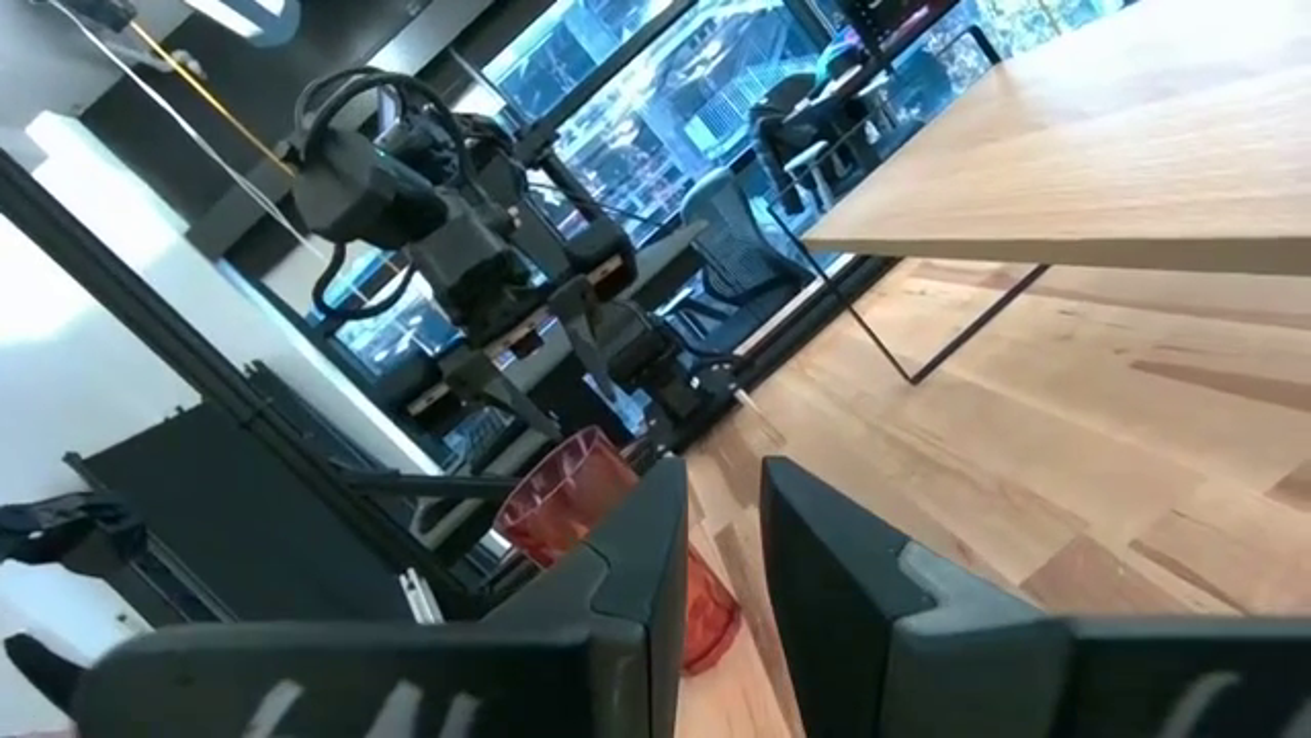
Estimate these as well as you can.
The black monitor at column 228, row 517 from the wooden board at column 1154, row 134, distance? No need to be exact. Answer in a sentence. I'd say 3.53 m.
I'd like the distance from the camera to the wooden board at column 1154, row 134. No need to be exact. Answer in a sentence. The depth is 0.23 m.
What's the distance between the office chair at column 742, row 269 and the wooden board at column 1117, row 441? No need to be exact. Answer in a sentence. It's about 2.73 m.
